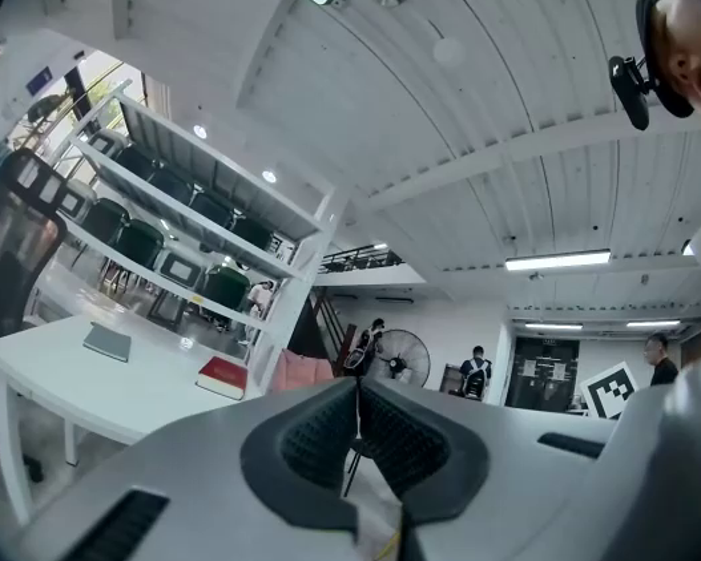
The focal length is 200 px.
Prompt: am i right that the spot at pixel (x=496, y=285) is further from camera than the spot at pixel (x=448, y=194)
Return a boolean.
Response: True

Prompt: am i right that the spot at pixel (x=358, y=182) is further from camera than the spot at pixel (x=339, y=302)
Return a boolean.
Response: False

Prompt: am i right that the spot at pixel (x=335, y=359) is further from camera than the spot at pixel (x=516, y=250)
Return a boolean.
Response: True

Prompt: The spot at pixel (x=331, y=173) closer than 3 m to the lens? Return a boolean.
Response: True

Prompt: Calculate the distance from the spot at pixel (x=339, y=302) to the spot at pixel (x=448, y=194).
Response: The Euclidean distance from the spot at pixel (x=339, y=302) to the spot at pixel (x=448, y=194) measures 5.53 m.

